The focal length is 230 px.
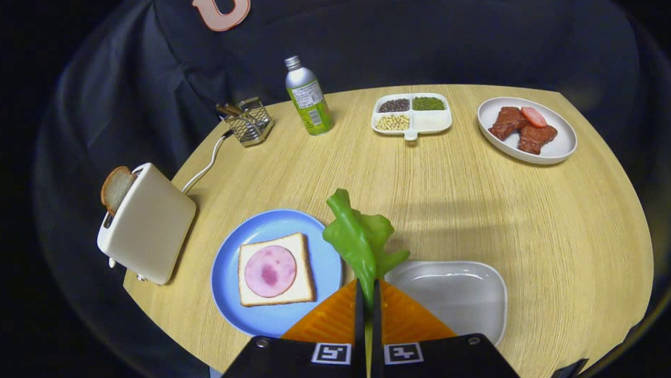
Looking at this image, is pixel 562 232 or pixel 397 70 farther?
pixel 397 70

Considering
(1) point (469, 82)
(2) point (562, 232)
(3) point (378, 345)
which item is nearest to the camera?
(3) point (378, 345)

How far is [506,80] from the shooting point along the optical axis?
45.5 cm

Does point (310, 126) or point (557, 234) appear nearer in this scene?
point (557, 234)

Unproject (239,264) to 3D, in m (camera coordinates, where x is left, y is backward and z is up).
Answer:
(0.139, -0.291, -0.120)

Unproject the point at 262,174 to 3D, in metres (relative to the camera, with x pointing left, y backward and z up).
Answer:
(0.152, -0.463, 0.034)

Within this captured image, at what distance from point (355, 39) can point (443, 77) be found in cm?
28.3

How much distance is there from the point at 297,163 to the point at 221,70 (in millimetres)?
768

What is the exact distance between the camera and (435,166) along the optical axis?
0.336 meters

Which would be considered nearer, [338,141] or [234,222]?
[234,222]

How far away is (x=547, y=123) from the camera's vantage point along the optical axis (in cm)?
29.3

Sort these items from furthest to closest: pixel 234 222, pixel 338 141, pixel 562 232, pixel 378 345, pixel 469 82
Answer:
1. pixel 469 82
2. pixel 338 141
3. pixel 234 222
4. pixel 562 232
5. pixel 378 345

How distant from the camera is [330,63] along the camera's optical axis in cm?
62.4

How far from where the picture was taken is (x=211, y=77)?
82.9cm

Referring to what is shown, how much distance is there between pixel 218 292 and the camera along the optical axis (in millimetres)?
259

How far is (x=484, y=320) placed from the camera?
159mm

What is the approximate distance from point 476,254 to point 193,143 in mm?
1181

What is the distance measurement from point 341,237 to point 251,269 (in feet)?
0.615

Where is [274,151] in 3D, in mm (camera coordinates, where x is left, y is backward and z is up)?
(140, -508, 97)

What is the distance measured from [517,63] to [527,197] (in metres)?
0.492

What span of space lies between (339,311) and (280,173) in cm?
37.2

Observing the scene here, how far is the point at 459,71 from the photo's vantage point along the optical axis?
0.496 meters

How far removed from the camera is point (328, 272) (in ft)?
0.852
